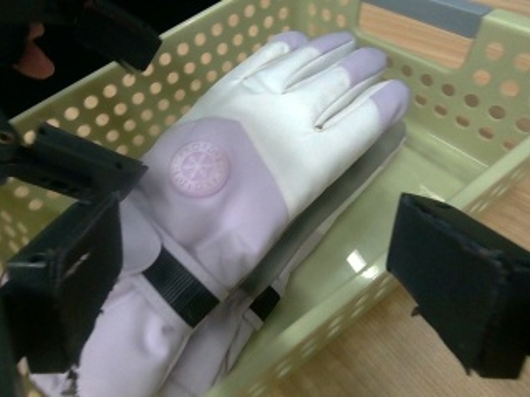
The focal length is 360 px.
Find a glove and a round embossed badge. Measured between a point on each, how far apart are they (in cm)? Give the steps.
Glove: pixel (287, 119), depth ≈ 18.2 cm
Round embossed badge: pixel (199, 167), depth ≈ 17.6 cm
Offset across the image ≈ 5.0 cm
Depth offset = 18.2 − 17.6 = 0.6 cm
Straight-line distance = √(offset across the image² + depth offset²) = √(5.0² + 0.6²) = 5.0 cm
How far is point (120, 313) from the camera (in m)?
0.15
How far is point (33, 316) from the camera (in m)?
0.07
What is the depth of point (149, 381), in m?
0.14
